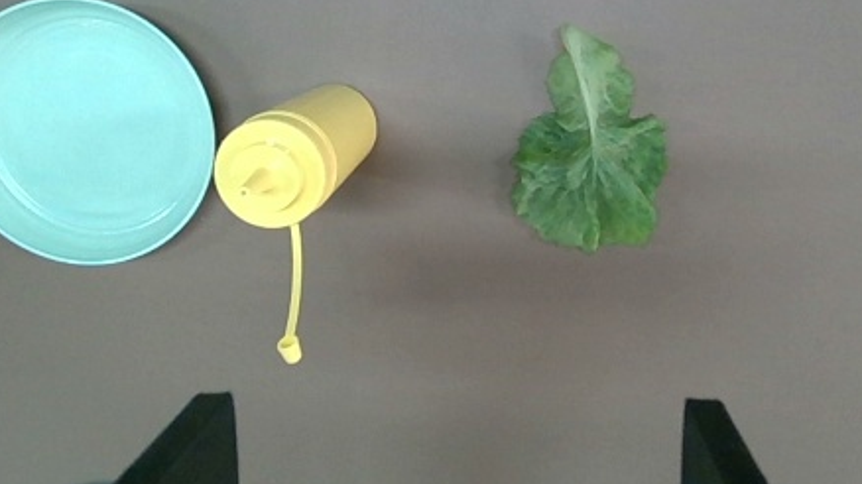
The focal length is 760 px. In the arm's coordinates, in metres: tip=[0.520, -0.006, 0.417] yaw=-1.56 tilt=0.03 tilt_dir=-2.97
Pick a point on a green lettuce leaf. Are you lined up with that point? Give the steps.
Green lettuce leaf: at (587, 162)
Spot straight below the gripper: (494, 137)
Gap right in the image ≈ 0.069 m
Gap up in the image ≈ -0.016 m
Image right, in the arm's axes = (cos(yaw), sin(yaw)) = (cos(-1.56), sin(-1.56)) = (0.011, -1.000)
Image up, in the arm's axes = (-sin(yaw), cos(yaw)) = (1.000, 0.011)
Move = gap right × image right + gap up × image up = 0.069 × (0.011, -1.000) + (-0.016) × (1.000, 0.011) = (-0.015, -0.069) m
Target = tip + move = (0.520, -0.006) + (-0.015, -0.069) = (0.505, -0.075) m
Distance to move = √((-0.015)² + (-0.069)²) = 0.071 m
Lined up (within 0.02 m)? 0.071 ≥ 0.02, so no
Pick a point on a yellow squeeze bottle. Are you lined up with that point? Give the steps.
Yellow squeeze bottle: at (296, 152)
Spot straight below the gripper: (494, 137)
Gap right in the image ≈ -0.104 m
Gap up in the image ≈ 0.017 m
Image right, in the arm's axes = (cos(yaw), sin(yaw)) = (cos(-1.56), sin(-1.56)) = (0.011, -1.000)
Image up, in the arm's axes = (-sin(yaw), cos(yaw)) = (1.000, 0.011)
Move = gap right × image right + gap up × image up = -0.104 × (0.011, -1.000) + 0.017 × (1.000, 0.011) = (0.016, 0.104) m
Target = tip + move = (0.520, -0.006) + (0.016, 0.104) = (0.536, 0.098) m
Distance to move = √(0.016² + 0.104²) = 0.105 m
Lined up (within 0.02 m)? 0.105 ≥ 0.02, so no
